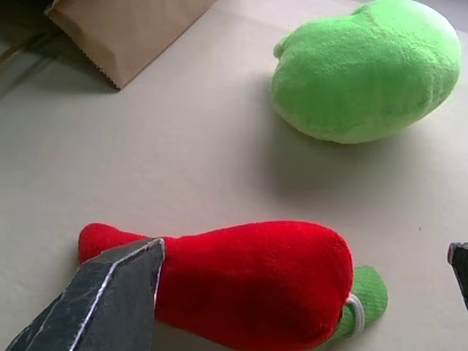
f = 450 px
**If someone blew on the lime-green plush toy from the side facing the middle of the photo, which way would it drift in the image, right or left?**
right

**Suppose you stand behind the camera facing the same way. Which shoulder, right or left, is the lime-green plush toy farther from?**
left

